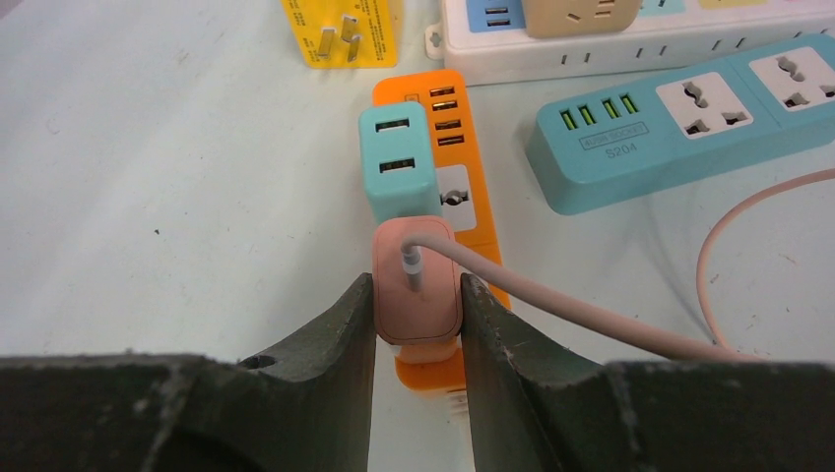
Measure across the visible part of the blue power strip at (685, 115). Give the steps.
Real span ≈ 5.5 cm
Edge pixels: (673, 70), (702, 177)
Span in pixels = √((702 - 673)² + (177 - 70)²) = 111 px
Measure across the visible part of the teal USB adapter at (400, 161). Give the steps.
Real span ≈ 2.5 cm
Edge pixels: (362, 168), (432, 157)
Span in pixels = √((432 - 362)² + (168 - 157)²) = 71 px
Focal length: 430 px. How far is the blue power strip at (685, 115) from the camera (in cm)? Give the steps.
Depth = focal length · real span / span in pixels = 430 · 5.5 / 111 = 21.3 cm
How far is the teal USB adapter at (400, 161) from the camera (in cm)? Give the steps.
Depth = focal length · real span / span in pixels = 430 · 2.5 / 71 = 15.1 cm
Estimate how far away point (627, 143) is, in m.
0.20
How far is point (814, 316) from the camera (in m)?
0.19
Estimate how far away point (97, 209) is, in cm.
24.3
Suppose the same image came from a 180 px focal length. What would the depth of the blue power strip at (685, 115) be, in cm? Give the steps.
Depth = focal length · real span / span in pixels = 180 · 5.5 / 111 = 8.9 cm
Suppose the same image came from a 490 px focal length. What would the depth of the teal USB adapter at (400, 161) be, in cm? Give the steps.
Depth = focal length · real span / span in pixels = 490 · 2.5 / 71 = 17.3 cm
